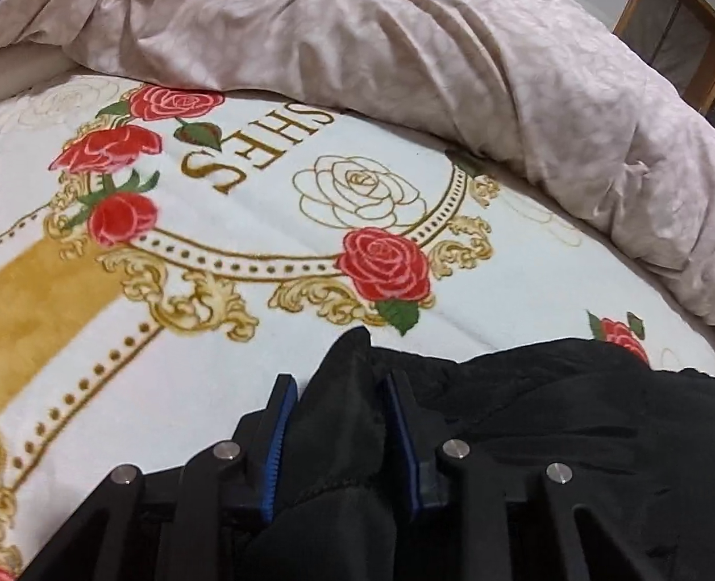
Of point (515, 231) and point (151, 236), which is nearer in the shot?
point (151, 236)

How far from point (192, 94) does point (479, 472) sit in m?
0.395

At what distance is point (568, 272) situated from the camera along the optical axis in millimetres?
289

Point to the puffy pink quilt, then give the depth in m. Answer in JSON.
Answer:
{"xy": [400, 33], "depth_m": 0.279}

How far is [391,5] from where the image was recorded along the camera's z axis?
0.279 meters

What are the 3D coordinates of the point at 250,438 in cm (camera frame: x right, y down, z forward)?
(-2.9, 4.1, 8.7)

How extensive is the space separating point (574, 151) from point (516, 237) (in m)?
0.140

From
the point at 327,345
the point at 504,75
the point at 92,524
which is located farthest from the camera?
the point at 504,75

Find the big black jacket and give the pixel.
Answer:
(599, 431)

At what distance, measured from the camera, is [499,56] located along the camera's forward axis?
27.2 cm

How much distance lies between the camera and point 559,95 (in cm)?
27.9

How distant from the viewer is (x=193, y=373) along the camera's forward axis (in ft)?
0.460

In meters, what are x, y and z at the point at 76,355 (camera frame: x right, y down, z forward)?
(-0.129, 0.030, 0.120)

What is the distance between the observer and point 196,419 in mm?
128

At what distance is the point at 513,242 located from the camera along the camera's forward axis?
0.938 feet

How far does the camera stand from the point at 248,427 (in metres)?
0.094

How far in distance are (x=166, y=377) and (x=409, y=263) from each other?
0.532ft

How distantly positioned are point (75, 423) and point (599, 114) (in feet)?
1.613

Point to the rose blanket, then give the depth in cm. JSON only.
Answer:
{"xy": [241, 221], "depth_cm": 20.8}

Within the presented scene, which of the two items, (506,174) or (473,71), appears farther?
(506,174)
